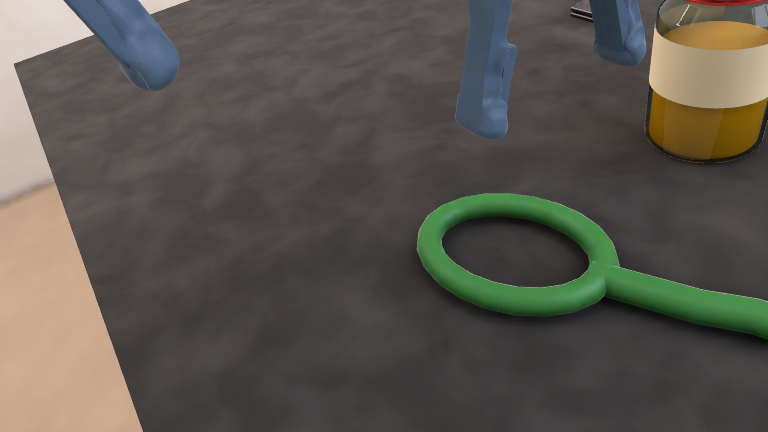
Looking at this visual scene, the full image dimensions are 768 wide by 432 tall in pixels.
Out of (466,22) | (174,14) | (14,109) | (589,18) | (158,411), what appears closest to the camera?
(158,411)

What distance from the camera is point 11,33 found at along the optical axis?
1826mm

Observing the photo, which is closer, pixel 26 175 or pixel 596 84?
pixel 596 84

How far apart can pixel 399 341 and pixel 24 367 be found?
140.8 centimetres

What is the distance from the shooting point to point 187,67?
2.312ft

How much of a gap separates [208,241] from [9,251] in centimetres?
169.4

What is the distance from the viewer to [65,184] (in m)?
0.54

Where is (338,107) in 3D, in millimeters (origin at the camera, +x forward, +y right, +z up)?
(562, -43, 102)

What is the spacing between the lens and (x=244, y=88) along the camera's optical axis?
2.071 ft

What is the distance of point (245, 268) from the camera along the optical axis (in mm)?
407

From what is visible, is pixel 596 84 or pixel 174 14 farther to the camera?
pixel 174 14

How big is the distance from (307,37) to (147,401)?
1.619 ft

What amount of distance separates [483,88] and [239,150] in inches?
13.07

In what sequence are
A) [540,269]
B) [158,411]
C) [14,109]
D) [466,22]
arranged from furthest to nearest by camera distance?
[14,109], [466,22], [540,269], [158,411]

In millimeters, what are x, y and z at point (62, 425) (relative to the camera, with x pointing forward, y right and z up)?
(1263, -678, -442)

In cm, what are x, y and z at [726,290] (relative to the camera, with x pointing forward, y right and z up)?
(32.3, 18.5, -4.0)

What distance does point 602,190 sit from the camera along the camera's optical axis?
1.326ft

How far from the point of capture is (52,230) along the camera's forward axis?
1.85 meters

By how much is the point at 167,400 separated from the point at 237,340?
50 millimetres

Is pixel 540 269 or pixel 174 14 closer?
pixel 540 269

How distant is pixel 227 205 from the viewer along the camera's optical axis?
1.538 ft

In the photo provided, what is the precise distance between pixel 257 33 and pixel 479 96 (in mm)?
569

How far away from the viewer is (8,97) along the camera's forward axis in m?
1.90
